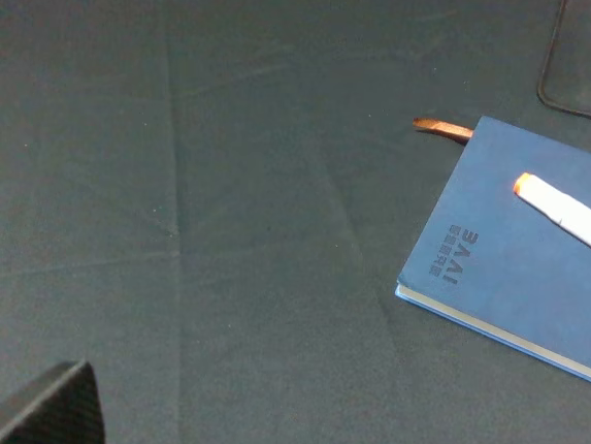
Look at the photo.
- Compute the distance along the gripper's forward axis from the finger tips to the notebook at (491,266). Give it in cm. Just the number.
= 24.3
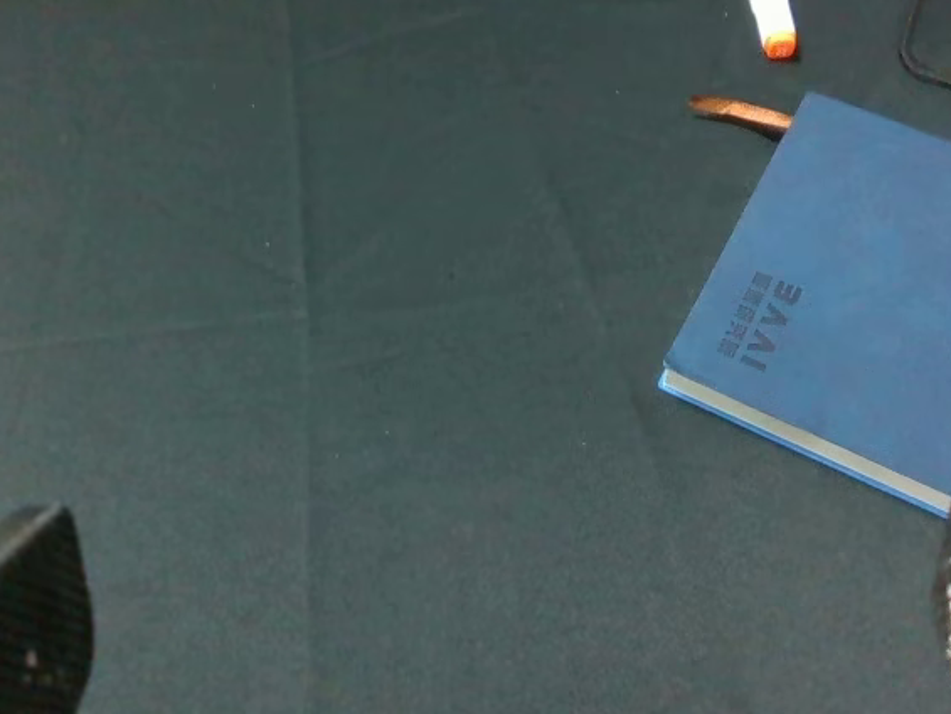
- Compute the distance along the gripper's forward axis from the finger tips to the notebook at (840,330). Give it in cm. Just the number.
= 24.2
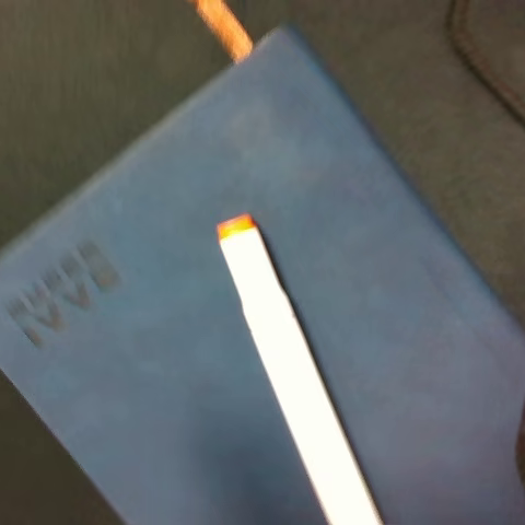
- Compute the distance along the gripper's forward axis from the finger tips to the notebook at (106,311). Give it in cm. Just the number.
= 11.1
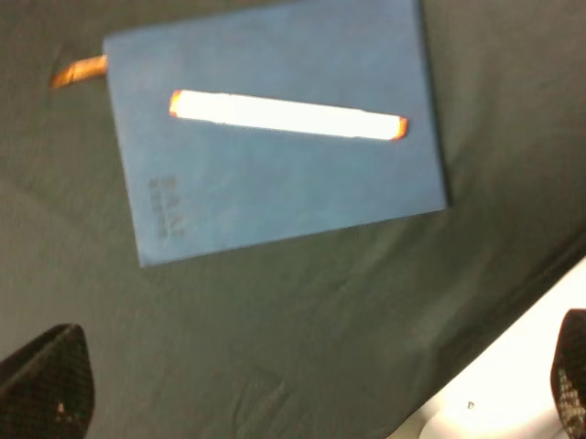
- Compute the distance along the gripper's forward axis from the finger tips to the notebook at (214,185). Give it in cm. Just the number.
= 25.4
